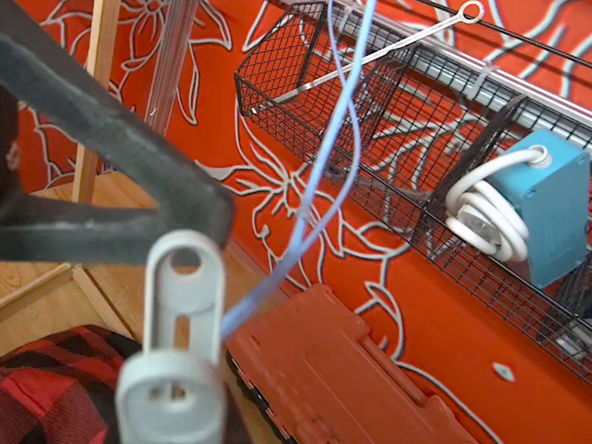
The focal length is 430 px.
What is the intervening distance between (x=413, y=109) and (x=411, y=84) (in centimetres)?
2.8

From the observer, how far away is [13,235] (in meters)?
0.097

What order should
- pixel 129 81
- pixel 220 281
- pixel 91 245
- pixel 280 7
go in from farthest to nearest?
pixel 129 81, pixel 280 7, pixel 91 245, pixel 220 281

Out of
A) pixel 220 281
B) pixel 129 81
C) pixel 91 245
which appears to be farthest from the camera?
pixel 129 81

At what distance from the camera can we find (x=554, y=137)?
13.92 inches

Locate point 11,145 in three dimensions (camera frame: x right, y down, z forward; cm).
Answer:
(-7.1, -1.7, 9.5)

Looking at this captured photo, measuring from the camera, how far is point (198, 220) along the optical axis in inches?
3.54

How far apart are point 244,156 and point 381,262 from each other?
0.257m

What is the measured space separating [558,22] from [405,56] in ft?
0.415

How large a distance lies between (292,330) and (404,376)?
152mm

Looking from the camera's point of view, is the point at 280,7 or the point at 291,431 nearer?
the point at 291,431

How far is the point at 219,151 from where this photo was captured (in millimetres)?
752

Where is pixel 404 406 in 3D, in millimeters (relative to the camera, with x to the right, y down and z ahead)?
(115, 195, 592)

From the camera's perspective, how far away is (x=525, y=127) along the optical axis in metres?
0.473

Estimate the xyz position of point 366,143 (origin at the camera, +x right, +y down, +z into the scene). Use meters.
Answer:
(0.083, -0.096, 0.584)

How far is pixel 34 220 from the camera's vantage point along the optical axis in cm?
9.9

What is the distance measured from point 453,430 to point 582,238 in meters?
0.274

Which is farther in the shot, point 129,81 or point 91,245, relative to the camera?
point 129,81

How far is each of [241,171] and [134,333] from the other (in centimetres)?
30.8

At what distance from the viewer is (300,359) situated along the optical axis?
57.2 cm

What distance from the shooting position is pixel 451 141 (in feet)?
1.772

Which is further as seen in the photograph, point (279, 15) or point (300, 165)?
point (300, 165)

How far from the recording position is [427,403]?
2.005 ft
